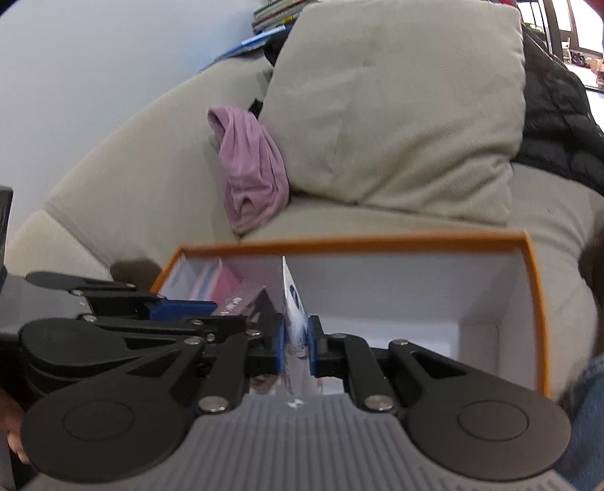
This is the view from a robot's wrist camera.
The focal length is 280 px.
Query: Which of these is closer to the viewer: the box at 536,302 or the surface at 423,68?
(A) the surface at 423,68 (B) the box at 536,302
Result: B
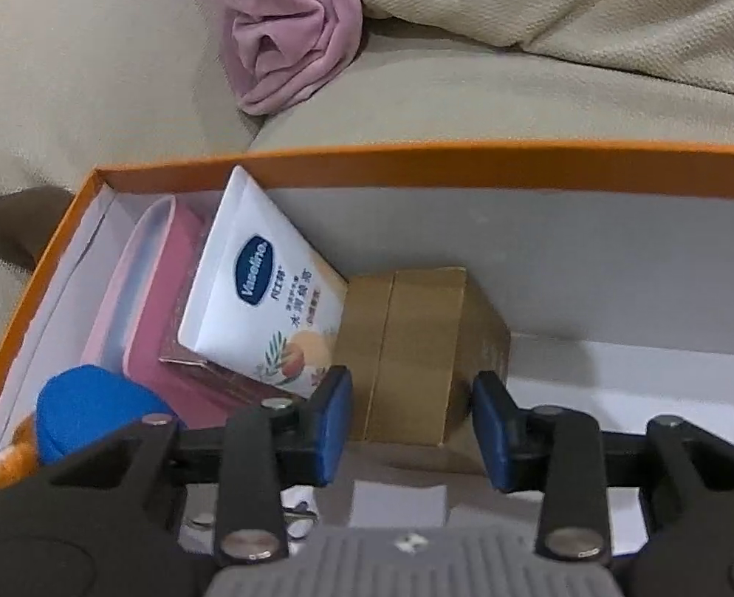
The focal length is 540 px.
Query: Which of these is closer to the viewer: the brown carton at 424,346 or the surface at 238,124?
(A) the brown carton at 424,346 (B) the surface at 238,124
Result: A
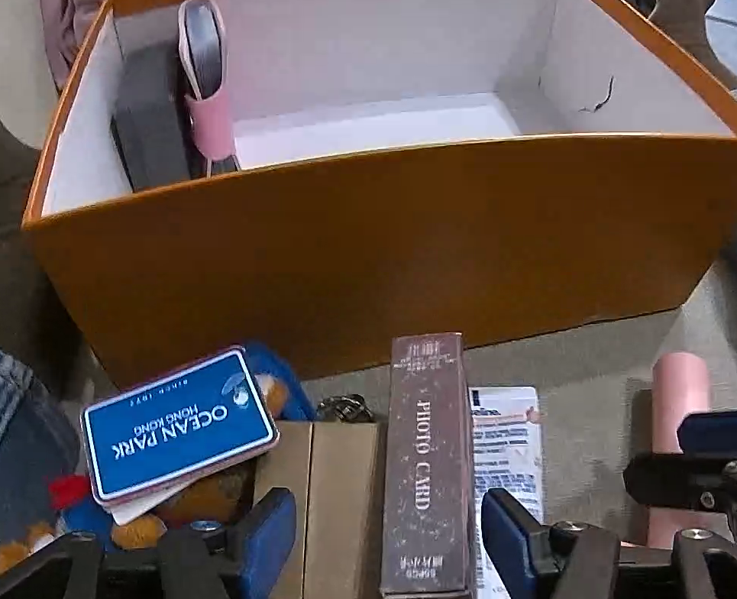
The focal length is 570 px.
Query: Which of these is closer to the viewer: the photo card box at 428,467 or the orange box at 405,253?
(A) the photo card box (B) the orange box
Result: A
